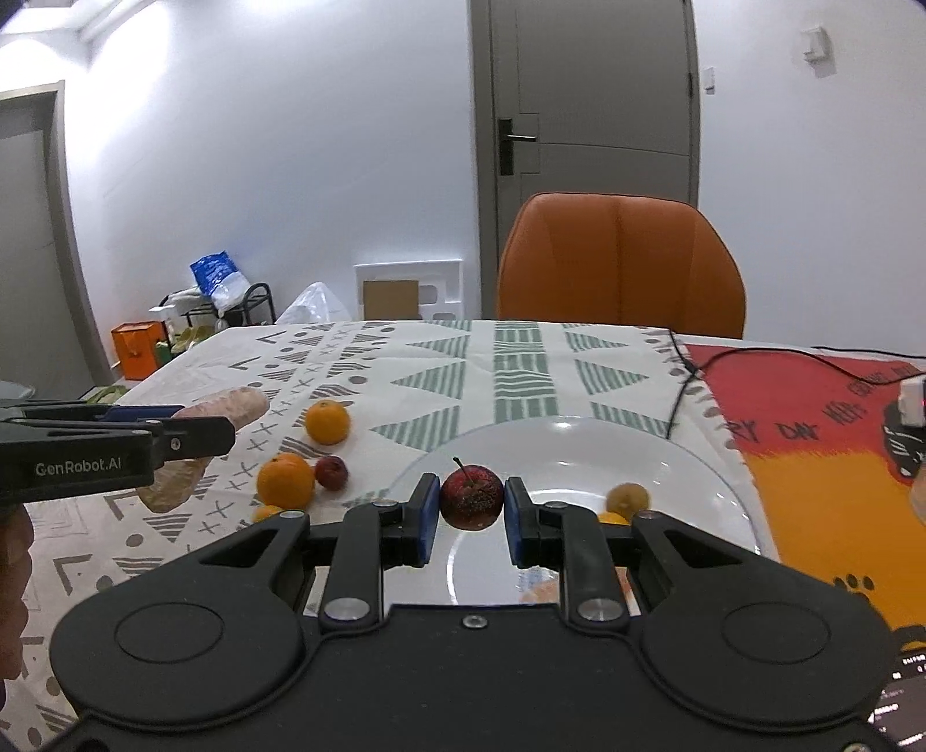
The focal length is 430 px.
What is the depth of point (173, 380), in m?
0.456
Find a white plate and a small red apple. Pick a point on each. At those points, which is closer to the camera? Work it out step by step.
White plate: pixel (682, 463), depth ~ 24.8 cm
Small red apple: pixel (470, 498), depth ~ 12.7 cm
Comparison: 12.7 < 24.8
Closer to the camera: small red apple
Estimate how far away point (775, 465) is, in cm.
29.0
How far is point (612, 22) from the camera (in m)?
1.167
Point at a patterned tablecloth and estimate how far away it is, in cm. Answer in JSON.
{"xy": [520, 359], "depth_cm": 45.4}
